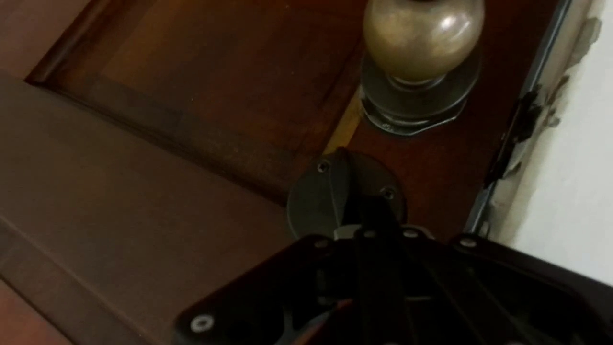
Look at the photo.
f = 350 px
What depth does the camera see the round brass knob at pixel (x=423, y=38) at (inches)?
6

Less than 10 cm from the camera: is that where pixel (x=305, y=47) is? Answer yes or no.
no

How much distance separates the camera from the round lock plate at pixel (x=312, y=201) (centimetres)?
19

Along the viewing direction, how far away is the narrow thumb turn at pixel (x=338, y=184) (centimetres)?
19

